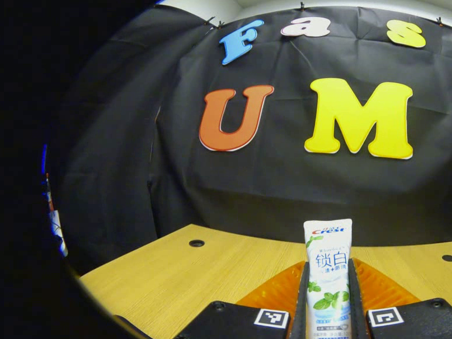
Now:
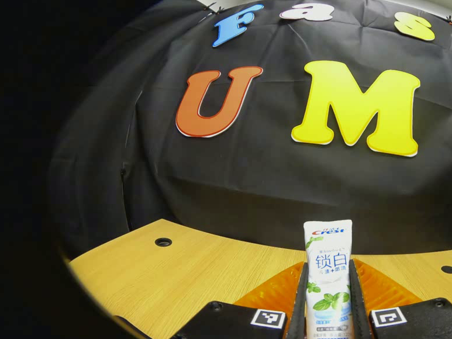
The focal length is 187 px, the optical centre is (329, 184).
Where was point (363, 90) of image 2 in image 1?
[362, 104]
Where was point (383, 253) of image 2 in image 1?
[389, 245]
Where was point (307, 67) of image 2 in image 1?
[312, 85]
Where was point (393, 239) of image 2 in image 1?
[397, 232]
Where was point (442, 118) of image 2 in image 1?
[435, 121]
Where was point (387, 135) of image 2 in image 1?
[385, 142]
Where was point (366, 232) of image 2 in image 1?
[372, 227]
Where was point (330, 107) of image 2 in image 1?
[335, 120]
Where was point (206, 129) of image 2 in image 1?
[229, 144]
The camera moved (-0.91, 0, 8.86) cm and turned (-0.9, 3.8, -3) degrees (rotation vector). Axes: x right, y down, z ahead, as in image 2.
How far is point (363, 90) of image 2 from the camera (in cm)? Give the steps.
In image 1: (362, 104)
Lens distortion: too large to triangulate
Depth ≈ 44.6 cm
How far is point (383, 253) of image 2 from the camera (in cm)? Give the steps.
In image 1: (389, 245)
Lens distortion: too large to triangulate
Depth ≈ 49.6 cm
